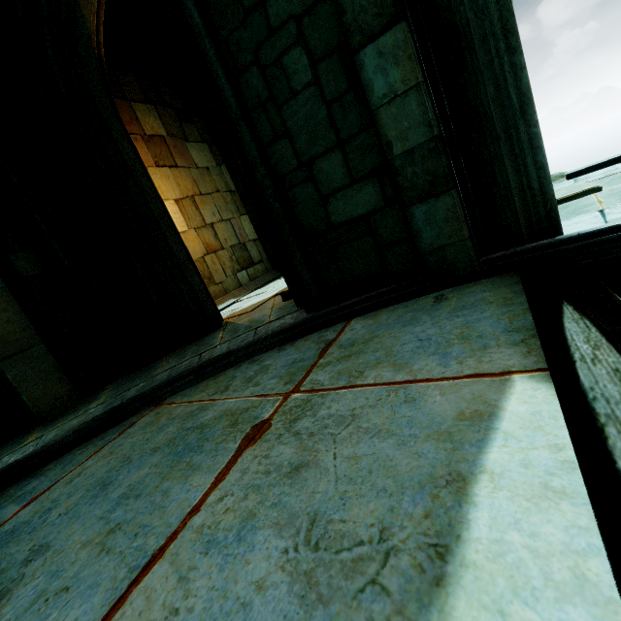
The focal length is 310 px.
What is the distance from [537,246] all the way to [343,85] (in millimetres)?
1968

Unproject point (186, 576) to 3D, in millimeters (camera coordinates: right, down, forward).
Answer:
(-423, 911, 1062)

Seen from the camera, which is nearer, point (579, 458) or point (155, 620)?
point (155, 620)

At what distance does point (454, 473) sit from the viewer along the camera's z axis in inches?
39.9

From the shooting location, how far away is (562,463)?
90 centimetres

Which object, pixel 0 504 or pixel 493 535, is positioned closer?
pixel 493 535

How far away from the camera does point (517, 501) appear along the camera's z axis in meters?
0.86

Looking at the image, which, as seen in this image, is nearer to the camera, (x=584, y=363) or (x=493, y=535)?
(x=493, y=535)

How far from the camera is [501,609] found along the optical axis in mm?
668

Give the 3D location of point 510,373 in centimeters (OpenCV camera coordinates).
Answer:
(87, 27, 135)

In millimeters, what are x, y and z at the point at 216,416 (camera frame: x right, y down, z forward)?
(-651, 739, 2158)

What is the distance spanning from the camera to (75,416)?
3551mm

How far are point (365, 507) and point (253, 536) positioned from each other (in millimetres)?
419

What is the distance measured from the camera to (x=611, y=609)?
1.98 ft

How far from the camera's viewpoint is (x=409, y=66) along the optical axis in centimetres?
221

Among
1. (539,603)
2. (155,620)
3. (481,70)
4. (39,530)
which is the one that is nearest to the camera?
(539,603)

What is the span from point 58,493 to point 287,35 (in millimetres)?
3779

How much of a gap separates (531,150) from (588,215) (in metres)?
0.94

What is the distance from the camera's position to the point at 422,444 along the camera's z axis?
118cm

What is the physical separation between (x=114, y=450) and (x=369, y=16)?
3669 mm

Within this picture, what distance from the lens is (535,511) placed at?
32.1 inches

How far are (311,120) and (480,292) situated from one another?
201cm

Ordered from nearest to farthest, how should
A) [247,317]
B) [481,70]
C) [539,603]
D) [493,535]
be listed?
1. [539,603]
2. [493,535]
3. [481,70]
4. [247,317]
